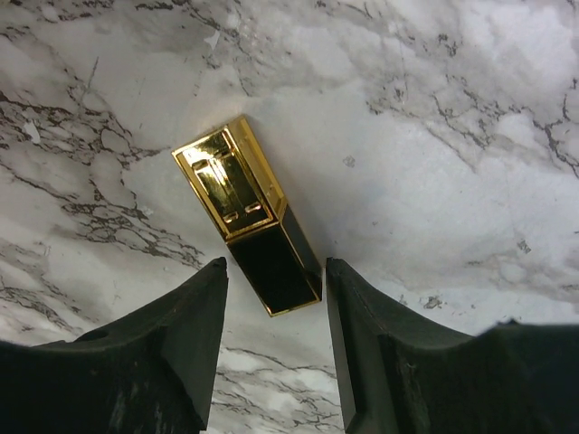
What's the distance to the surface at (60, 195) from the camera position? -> 15.6 centimeters
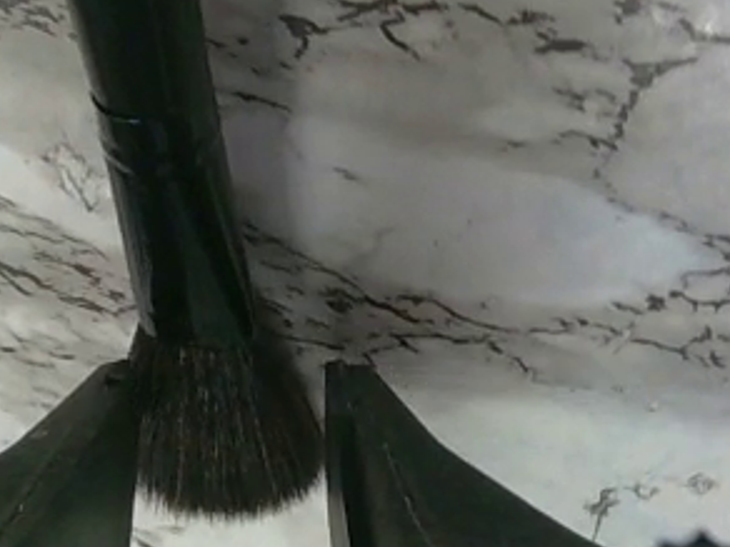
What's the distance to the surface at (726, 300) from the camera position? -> 13.8 centimeters
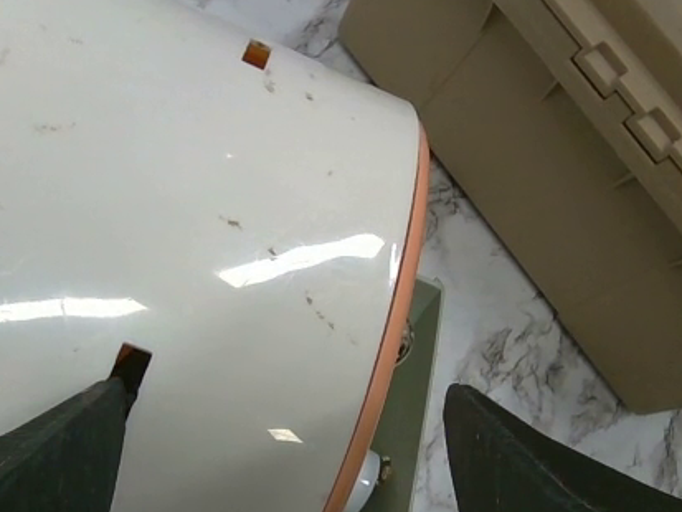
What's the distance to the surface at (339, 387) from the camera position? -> 16.0 centimeters
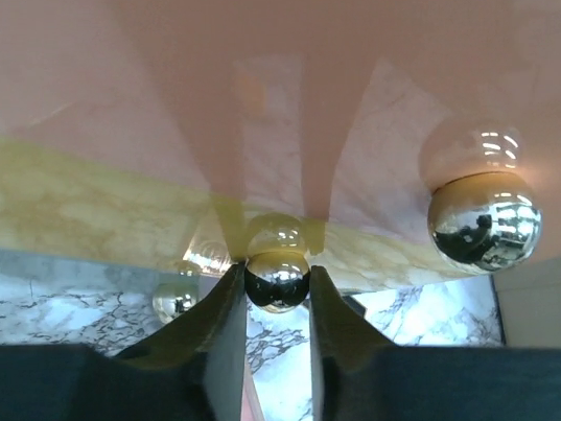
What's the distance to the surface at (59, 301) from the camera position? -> 21.9 centimeters
